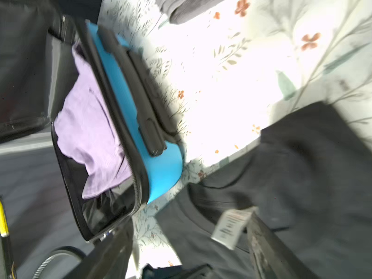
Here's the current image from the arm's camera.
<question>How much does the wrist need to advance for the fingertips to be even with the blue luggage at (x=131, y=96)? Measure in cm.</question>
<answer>15.8 cm or so.</answer>
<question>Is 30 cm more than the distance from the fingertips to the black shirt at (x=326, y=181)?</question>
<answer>yes</answer>
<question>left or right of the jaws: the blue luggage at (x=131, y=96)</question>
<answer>Left!</answer>
